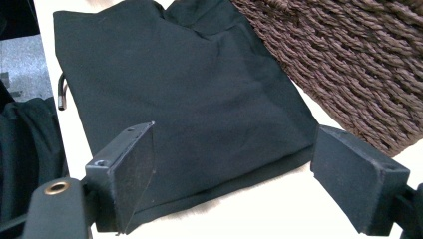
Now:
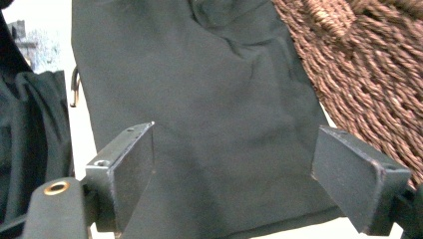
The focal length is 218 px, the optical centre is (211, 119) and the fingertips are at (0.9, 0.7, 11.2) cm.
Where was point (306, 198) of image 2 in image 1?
[284, 143]
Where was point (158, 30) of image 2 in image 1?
[133, 32]
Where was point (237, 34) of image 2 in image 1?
[204, 28]
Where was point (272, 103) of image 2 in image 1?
[241, 73]
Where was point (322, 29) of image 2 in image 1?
[271, 7]
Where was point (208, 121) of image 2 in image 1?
[186, 93]
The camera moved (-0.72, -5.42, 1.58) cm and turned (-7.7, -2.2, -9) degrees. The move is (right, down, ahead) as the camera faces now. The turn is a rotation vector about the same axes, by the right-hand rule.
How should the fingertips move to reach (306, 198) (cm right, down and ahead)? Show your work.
Match in image 1: (284, 143)
Lens distortion: small
Without the rotation = (284, 143) rotated by (7.7, 2.2, 9) degrees = (290, 126)
Shift in y = 126 - 198 = -72 px
Pixels from centre = 126 - 119 = 7 px
Depth = (focal length * move down - pixels from centre * move ahead) / shift = (218 * (-5.42) - 7 * 1.58) / (-72) = (-1181.56 - 11.06) / (-72) = -1192.62 / (-72) = 16.6 cm
Right of the camera ~ 7.3 cm
Down from the camera ~ 6.1 cm
From the fingertips = (right, down, depth) - fingertips = (7.3, 6.1, 16.6) - (0.9, 0.7, 11.2) = (6.4, 5.4, 5.4) cm
Between the fingers? no
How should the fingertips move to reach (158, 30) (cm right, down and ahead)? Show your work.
Match in image 1: (133, 32)
Lens distortion: small
Without the rotation = (133, 32) rotated by (7.7, 2.2, 9) degrees = (155, -14)
Shift in y = -14 - 30 = -44 px
Pixels from centre = -14 - 119 = -133 px
Depth = (focal length * move down - pixels from centre * move ahead) / shift = (218 * (-5.42) - (-133) * 1.58) / (-44) = (-1181.56 - (-210.14)) / (-44) = -971.42 / (-44) = 22.1 cm
Right of the camera = (x - centre x) * depth / focal length = (158 - 211) * 22.1 / 218 = -5.4 cm
Down from the camera = (y - centre y) * depth / focal length = (30 - 119) * 22.1 / 218 = -9.0 cm
From the fingertips = (right, down, depth) - fingertips = (-5.4, -9.0, 22.1) - (0.9, 0.7, 11.2) = (-6.3, -9.7, 10.9) cm
Between the fingers? no
